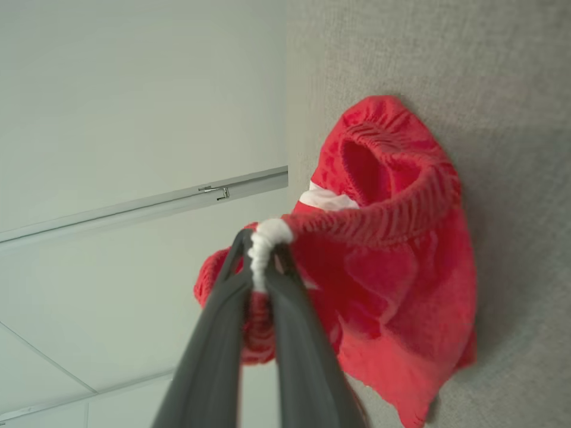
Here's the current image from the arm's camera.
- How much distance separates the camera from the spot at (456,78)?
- 5.2 in.
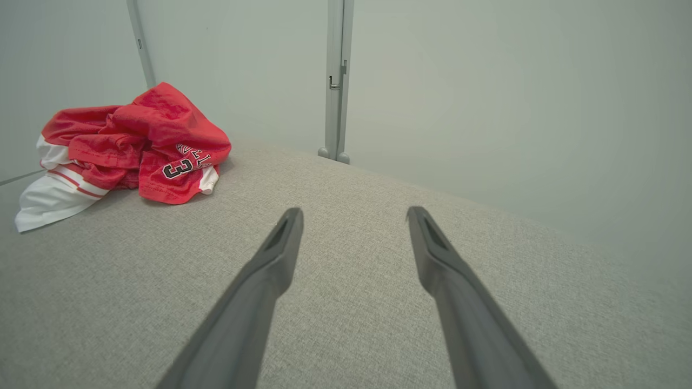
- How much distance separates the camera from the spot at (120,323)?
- 7.2 in.
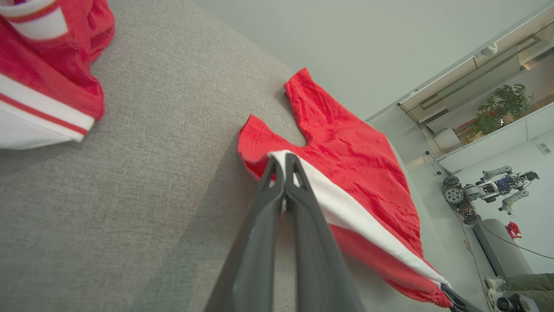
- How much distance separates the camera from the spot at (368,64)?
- 29.3 in.
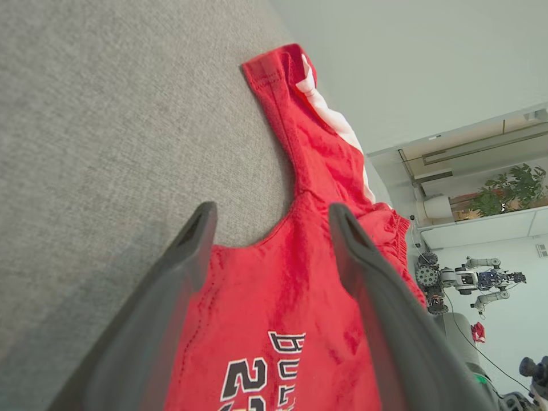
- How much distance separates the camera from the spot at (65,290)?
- 3.3 in.
